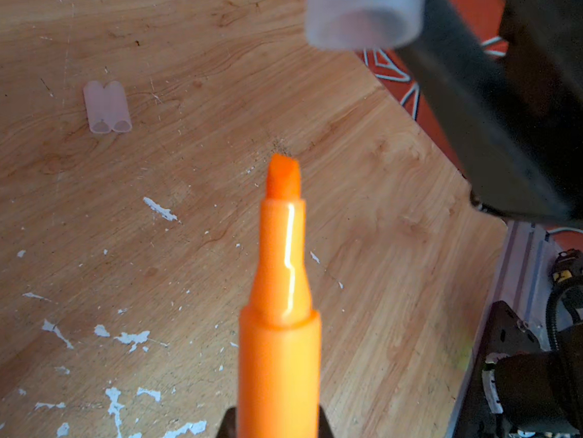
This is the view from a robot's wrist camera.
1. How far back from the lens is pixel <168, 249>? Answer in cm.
around 25.1 cm
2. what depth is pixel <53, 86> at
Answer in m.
around 0.258 m
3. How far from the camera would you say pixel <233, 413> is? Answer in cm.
around 8.7 cm
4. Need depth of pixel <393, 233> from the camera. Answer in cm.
around 38.6 cm
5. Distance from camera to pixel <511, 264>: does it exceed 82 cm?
no
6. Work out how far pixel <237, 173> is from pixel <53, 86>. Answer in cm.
around 15.8 cm
